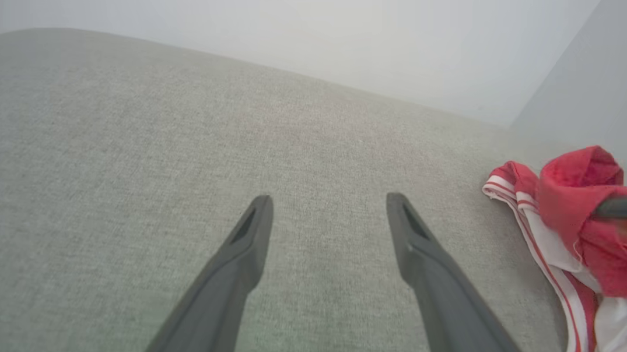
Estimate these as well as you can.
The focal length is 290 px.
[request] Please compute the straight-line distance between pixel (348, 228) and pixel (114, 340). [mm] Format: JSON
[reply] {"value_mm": 134}
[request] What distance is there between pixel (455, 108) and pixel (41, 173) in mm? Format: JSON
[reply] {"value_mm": 703}
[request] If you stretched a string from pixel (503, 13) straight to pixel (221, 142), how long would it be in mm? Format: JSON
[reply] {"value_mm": 598}
